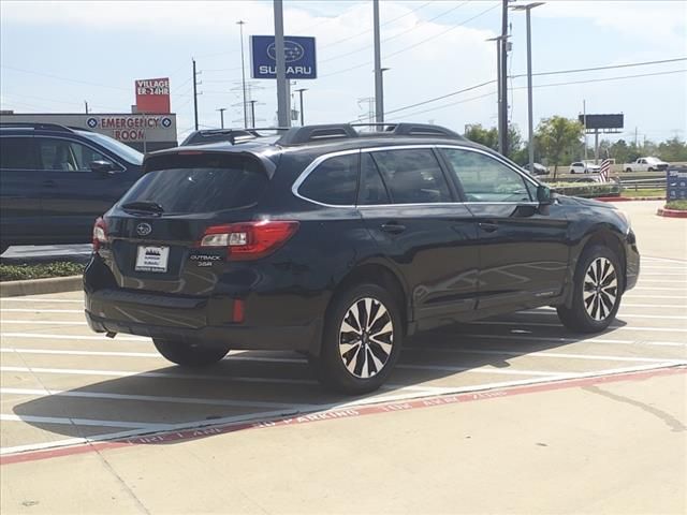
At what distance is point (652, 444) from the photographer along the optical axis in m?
4.75

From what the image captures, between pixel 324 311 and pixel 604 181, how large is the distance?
41.2 m

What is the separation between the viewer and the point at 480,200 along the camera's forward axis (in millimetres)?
6699

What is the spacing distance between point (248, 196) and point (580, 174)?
7207cm

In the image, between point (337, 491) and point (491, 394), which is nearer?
point (337, 491)

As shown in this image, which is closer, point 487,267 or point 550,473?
point 550,473

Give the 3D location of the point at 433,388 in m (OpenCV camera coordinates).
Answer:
(0.63, 0.92, 5.92)

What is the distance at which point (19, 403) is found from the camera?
5.87m

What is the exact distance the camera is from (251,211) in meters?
5.28

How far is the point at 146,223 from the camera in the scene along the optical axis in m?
5.59

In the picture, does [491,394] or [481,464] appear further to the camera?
[491,394]

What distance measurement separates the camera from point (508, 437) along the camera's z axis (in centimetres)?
489

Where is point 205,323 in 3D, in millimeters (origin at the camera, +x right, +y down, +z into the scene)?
(-852, 408, 5219)

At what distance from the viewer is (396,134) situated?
6.58 meters

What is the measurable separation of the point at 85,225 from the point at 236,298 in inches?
269

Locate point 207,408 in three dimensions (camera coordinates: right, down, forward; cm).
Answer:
(-91, 101, 564)

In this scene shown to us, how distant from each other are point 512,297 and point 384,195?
60.1 inches

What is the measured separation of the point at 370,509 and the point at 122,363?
142 inches

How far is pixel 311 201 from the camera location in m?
5.56

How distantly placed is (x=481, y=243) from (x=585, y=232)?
1393mm

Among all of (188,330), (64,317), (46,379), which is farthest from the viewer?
(64,317)

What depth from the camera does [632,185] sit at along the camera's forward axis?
51.8m

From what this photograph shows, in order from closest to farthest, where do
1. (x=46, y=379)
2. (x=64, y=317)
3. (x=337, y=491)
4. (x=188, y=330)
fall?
(x=337, y=491) → (x=188, y=330) → (x=46, y=379) → (x=64, y=317)
